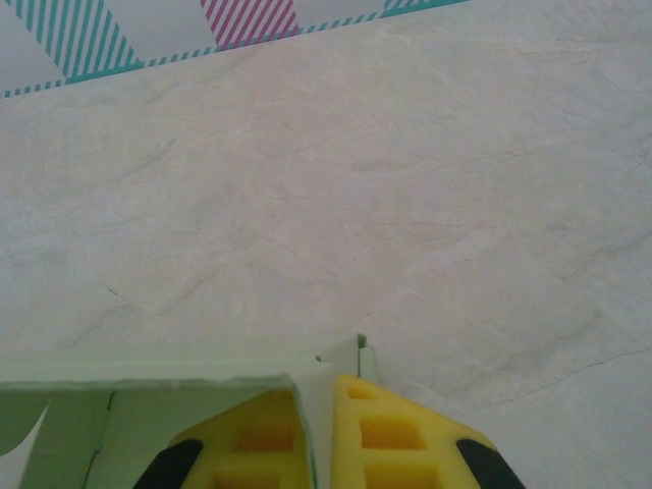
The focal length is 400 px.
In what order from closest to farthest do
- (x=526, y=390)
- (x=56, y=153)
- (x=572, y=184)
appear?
1. (x=526, y=390)
2. (x=572, y=184)
3. (x=56, y=153)

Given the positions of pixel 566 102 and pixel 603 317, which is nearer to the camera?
pixel 603 317

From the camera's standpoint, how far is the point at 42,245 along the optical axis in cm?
29.3

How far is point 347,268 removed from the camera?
0.24 meters

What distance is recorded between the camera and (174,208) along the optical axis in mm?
289

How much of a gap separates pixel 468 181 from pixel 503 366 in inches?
4.64

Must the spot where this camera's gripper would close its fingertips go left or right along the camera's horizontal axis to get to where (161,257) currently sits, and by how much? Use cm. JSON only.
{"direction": "left", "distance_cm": 10.9}

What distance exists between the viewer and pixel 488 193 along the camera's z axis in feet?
0.82

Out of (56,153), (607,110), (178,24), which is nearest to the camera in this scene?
(607,110)

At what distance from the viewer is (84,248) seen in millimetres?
284

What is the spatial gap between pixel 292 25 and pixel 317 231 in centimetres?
25.7

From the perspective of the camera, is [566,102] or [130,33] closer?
[566,102]

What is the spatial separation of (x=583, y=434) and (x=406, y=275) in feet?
0.35

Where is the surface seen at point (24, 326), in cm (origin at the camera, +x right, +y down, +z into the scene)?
(-19.2, 5.2, 25.7)

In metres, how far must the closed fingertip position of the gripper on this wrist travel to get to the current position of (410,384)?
0.12

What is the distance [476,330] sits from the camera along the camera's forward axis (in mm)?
206

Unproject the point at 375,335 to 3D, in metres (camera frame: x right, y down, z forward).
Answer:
(0.029, 0.048, 0.214)

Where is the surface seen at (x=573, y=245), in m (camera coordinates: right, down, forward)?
(0.140, -0.001, 0.221)

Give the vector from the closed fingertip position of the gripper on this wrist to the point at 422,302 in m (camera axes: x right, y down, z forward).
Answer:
(0.054, -0.004, 0.126)

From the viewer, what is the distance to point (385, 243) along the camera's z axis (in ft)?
0.80

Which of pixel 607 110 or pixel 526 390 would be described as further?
pixel 607 110

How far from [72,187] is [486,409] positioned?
1.095 ft

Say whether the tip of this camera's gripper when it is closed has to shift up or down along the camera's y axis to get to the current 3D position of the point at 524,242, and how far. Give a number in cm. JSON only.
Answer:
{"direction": "up", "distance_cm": 3.7}

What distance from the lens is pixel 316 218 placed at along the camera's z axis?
0.26 meters

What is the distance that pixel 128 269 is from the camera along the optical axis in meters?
0.27

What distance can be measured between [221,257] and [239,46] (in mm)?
264

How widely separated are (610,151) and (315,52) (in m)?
0.25
